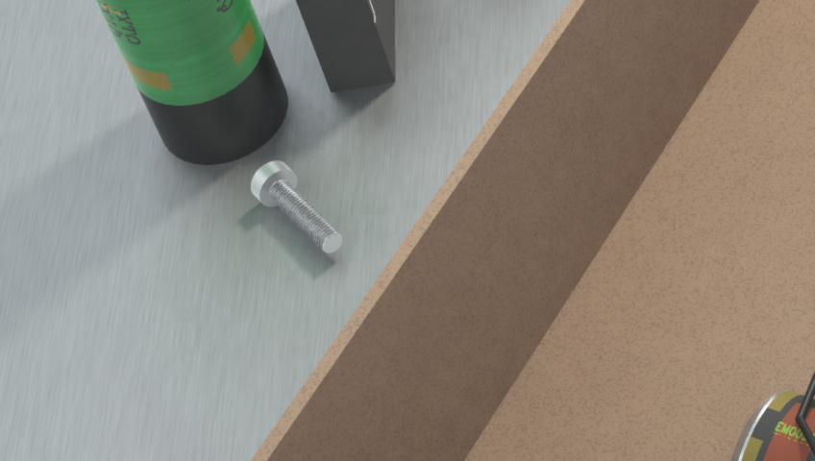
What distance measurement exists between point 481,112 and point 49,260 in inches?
7.80

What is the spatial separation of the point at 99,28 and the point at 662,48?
29.5cm

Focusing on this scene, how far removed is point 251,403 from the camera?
93.1cm

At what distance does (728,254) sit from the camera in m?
0.919

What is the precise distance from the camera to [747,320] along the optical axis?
2.943ft

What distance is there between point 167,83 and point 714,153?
0.231m

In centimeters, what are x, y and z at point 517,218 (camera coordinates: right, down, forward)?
(4.1, -0.4, 86.5)

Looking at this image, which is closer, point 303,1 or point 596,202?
point 596,202

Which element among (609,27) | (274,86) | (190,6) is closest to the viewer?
(609,27)

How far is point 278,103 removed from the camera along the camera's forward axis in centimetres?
101.8

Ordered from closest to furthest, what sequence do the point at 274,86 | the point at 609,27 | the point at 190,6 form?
1. the point at 609,27
2. the point at 190,6
3. the point at 274,86

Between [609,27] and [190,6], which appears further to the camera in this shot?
[190,6]

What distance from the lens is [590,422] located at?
884 millimetres

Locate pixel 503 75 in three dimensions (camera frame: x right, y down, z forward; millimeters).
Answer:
(42, -68, 1012)

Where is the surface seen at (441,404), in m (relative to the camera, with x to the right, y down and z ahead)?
(0.013, 0.065, 0.857)

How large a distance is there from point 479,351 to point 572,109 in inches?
3.88

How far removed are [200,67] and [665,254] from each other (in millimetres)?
211

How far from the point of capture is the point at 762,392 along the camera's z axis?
2.870 feet

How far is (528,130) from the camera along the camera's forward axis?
852 mm

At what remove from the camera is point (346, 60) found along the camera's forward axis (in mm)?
1012

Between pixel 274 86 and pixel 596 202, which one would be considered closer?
pixel 596 202

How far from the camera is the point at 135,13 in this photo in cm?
94.6

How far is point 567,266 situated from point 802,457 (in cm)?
15.5
